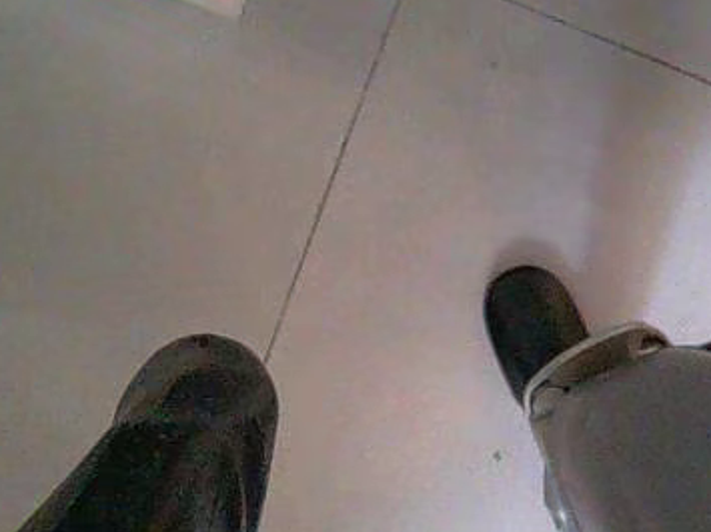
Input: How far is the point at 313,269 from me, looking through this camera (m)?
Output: Depth: 0.626m.
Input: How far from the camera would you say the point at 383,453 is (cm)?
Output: Close to 62.9cm.
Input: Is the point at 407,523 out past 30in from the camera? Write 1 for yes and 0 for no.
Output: 0
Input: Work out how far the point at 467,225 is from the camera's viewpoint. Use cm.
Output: Its depth is about 61.0cm.
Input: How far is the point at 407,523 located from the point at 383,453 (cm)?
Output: Around 6.0cm.
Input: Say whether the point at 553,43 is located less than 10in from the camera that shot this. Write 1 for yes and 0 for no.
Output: 0
